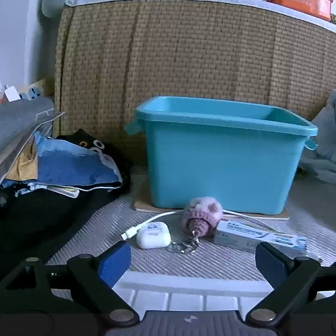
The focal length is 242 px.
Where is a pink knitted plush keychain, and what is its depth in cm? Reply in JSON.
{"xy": [202, 217], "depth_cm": 30.5}
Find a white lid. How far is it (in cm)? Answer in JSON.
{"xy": [192, 289], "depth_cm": 21.7}
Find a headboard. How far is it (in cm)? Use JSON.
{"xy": [196, 50], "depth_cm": 49.4}
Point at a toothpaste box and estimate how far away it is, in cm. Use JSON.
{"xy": [260, 236], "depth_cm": 29.3}
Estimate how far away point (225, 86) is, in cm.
52.7
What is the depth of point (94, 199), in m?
0.350
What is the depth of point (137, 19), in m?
0.451
